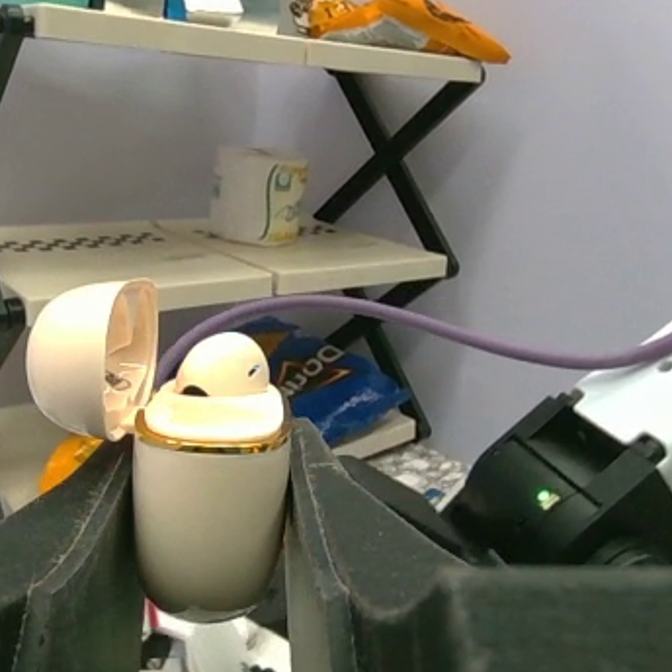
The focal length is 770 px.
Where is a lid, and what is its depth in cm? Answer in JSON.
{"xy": [92, 354], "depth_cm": 11.4}
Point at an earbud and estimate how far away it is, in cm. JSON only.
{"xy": [227, 364], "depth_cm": 13.0}
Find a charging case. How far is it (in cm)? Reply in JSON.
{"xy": [210, 452], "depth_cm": 10.6}
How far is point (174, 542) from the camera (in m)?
0.09
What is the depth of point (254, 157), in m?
0.80
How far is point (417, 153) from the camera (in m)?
0.92
